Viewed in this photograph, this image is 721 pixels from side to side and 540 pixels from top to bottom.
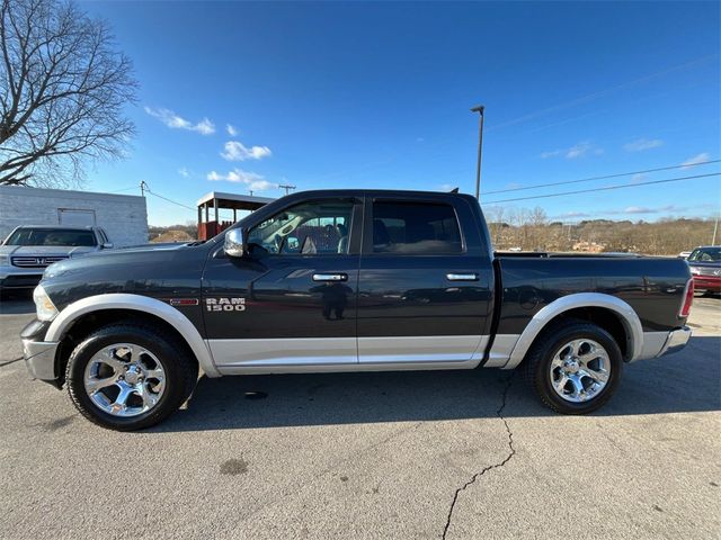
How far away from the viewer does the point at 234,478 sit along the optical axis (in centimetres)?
220

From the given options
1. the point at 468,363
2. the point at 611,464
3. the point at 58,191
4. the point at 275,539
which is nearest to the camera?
the point at 275,539

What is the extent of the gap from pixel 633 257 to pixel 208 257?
12.5 ft

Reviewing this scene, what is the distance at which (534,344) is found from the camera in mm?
3080

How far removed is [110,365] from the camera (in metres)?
2.69

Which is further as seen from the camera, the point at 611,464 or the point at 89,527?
the point at 611,464

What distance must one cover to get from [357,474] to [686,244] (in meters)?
44.2

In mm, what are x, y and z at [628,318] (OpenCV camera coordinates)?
(2359, 432, 2988)

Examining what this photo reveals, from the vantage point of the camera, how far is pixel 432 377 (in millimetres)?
3756

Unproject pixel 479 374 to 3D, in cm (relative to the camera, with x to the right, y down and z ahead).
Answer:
(136, 120, 389)

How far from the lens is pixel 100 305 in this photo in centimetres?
258

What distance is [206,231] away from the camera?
47.4 feet

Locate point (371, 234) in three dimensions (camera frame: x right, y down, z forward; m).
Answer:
(0.09, -0.30, 2.87)

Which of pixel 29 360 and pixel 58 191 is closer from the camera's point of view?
pixel 29 360

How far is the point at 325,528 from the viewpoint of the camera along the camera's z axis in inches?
72.5

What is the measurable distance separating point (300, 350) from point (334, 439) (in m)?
0.73

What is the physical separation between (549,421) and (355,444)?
5.63 ft

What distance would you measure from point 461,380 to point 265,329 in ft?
7.31

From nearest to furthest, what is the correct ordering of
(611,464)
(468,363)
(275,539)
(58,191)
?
(275,539), (611,464), (468,363), (58,191)

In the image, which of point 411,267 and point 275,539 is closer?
point 275,539

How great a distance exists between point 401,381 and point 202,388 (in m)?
2.07

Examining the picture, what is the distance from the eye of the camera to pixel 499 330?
2939mm

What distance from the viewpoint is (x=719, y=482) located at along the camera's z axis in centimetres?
221
